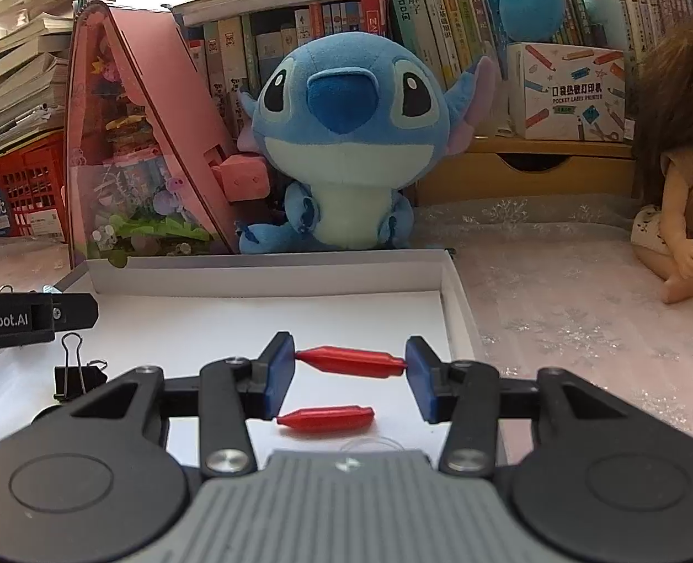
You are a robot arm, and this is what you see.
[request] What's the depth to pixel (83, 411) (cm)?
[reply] 6.7 cm.
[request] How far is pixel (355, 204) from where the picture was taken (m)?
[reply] 0.289 m.
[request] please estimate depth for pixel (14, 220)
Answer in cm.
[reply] 42.6 cm.
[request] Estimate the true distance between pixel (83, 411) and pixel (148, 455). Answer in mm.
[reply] 24 mm.
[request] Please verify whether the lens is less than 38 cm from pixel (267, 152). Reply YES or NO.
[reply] YES.
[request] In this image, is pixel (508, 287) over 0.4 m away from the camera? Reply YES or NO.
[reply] NO.
